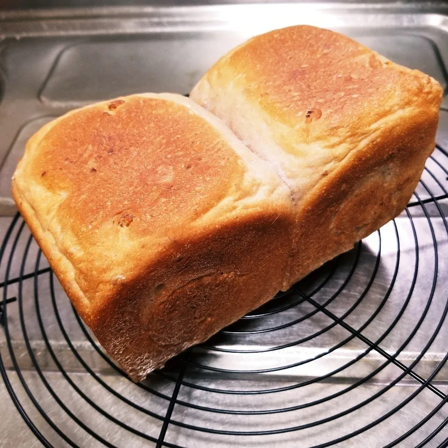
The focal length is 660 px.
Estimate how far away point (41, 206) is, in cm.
26.2
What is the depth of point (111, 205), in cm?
24.8
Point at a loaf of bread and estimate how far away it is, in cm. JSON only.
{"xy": [218, 190], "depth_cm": 25.2}
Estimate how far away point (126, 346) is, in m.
0.26
